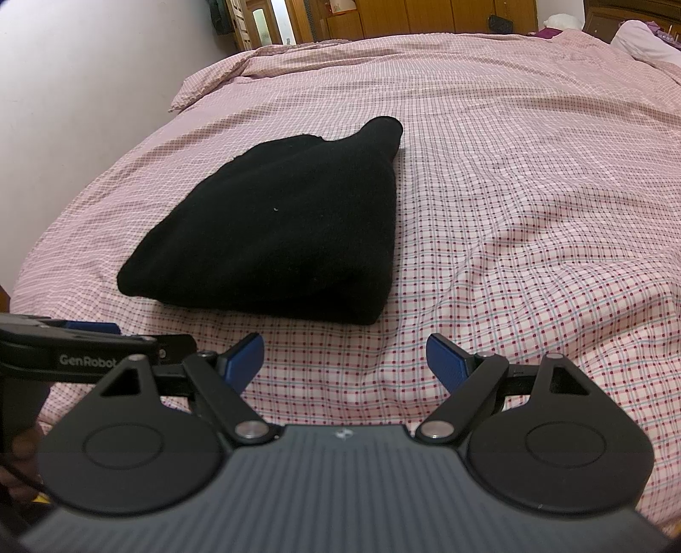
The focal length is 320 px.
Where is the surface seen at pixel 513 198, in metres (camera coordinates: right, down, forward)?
(0.146, -0.060, 0.244)

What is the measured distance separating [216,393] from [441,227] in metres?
0.205

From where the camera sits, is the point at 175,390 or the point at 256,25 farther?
the point at 256,25

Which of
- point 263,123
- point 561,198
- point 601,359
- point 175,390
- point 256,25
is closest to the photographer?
point 175,390

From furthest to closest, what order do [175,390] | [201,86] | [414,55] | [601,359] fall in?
[201,86]
[414,55]
[601,359]
[175,390]

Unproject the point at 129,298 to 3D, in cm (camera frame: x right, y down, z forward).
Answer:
(-21.7, 3.2, 26.4)

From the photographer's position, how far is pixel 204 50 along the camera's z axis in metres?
2.282

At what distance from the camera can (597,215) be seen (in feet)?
0.642

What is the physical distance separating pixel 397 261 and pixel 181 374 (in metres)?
0.166

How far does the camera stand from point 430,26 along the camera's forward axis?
204.8cm

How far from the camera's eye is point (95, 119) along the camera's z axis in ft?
4.471

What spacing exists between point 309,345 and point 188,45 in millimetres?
3085

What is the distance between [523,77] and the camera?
0.499 metres

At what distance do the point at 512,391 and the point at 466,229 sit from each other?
17.3cm

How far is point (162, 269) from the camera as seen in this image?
20.1 cm

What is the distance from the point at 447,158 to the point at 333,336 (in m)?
0.230

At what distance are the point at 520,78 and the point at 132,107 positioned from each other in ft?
7.555

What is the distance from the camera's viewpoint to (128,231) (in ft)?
1.176

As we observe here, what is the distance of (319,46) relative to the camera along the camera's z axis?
1037mm

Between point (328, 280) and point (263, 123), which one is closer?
point (328, 280)

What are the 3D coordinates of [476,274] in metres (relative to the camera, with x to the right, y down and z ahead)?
(0.087, 0.005, 0.197)

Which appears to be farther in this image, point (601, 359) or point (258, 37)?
point (258, 37)

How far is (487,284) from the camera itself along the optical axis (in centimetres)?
19.1
